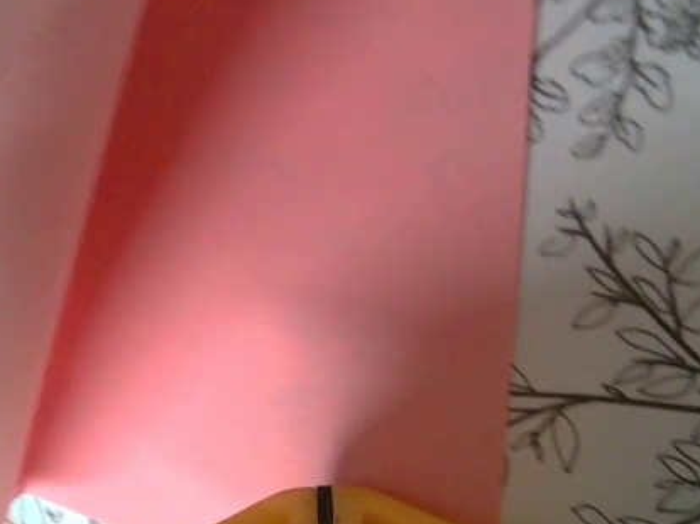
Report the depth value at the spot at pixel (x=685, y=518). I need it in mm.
71 millimeters

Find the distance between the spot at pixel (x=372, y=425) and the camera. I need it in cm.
8.8 centimeters

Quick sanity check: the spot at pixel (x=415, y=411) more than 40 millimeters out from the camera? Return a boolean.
True

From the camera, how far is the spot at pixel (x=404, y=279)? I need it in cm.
8.1 centimeters

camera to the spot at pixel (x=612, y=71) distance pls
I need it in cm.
6.6 centimeters

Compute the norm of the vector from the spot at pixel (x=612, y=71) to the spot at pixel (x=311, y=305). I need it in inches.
1.8 inches

